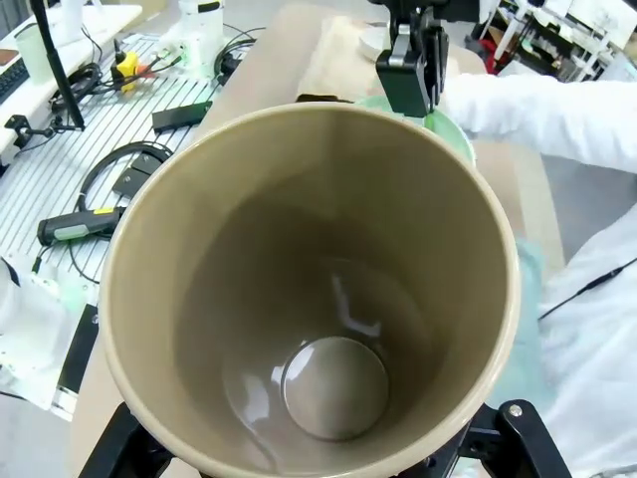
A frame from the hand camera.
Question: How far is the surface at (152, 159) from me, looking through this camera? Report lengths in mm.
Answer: approximately 673 millimeters

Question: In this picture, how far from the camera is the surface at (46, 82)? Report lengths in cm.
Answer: approximately 69.0 centimeters

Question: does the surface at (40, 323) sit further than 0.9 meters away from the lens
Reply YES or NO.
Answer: NO

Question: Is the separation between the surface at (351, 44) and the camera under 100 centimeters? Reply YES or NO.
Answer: YES

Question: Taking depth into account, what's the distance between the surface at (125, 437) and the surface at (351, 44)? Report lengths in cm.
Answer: approximately 87.3 centimeters

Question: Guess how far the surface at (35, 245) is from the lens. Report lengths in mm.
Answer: approximately 549 millimeters

